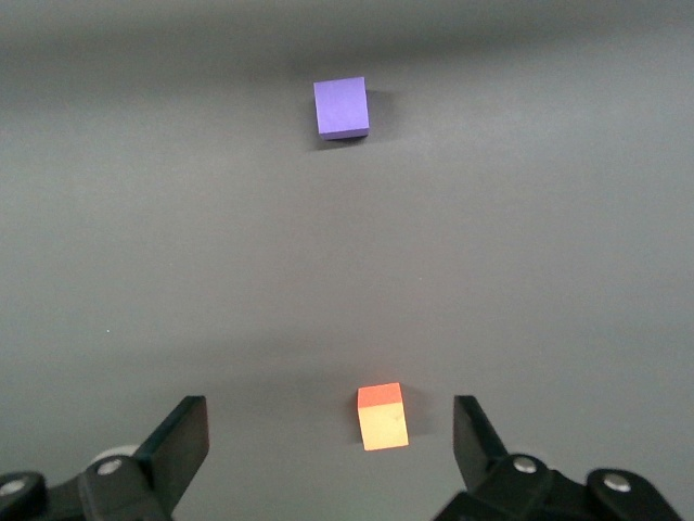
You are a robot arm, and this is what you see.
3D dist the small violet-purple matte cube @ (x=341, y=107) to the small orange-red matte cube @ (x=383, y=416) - 15.5 inches.
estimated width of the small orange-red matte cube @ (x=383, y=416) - 2.4 inches.
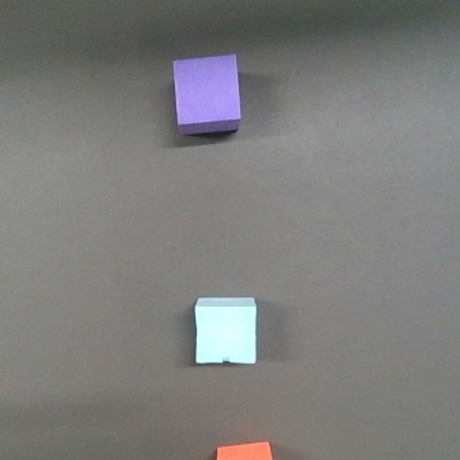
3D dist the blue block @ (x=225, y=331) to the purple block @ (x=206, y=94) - 9.1 inches.
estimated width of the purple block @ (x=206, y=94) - 2.4 inches.
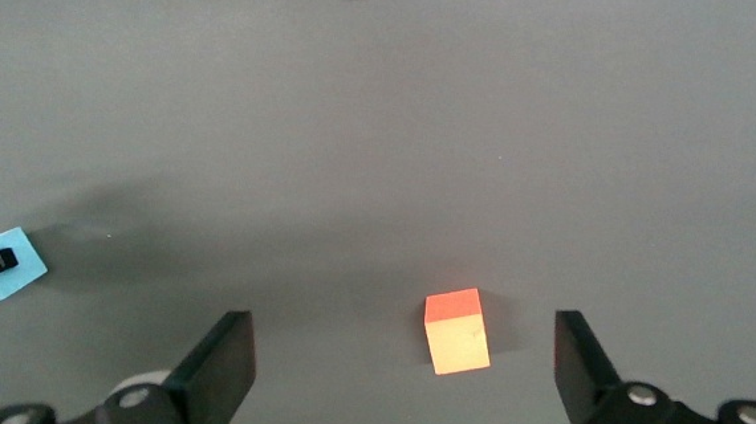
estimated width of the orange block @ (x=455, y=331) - 2.4 inches.
